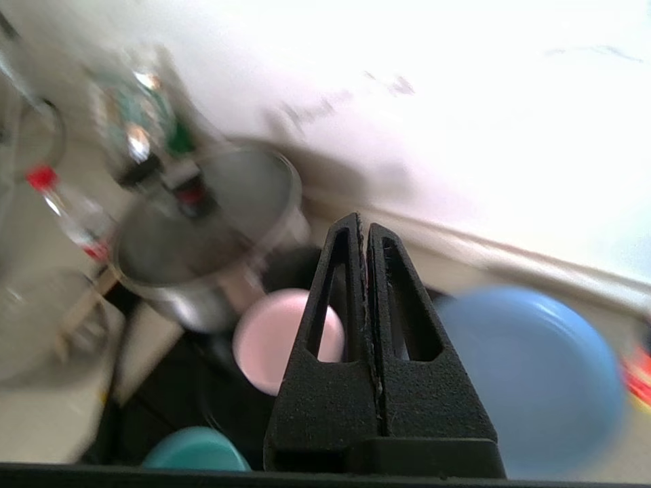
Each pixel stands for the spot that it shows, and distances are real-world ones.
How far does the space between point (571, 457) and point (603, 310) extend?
0.524 feet

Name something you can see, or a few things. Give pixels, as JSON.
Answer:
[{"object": "pink bowl", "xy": [282, 339]}]

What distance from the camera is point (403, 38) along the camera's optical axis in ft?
1.33

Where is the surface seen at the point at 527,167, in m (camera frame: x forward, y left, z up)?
(0.443, -0.202, 0.077)

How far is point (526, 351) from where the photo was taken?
464mm

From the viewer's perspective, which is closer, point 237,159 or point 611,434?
point 611,434

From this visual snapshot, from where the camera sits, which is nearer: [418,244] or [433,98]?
[433,98]

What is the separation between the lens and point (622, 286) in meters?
0.46

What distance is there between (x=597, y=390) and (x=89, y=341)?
1.995ft

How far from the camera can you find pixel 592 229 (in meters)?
0.45

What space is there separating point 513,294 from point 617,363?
11.8cm

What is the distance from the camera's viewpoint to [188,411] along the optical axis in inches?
19.90

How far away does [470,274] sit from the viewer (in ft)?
1.75

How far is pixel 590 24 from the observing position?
320mm

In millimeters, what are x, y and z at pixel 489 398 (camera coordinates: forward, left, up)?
(442, -165, -155)

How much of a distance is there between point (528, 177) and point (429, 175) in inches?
4.20

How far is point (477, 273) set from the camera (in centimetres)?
53.4
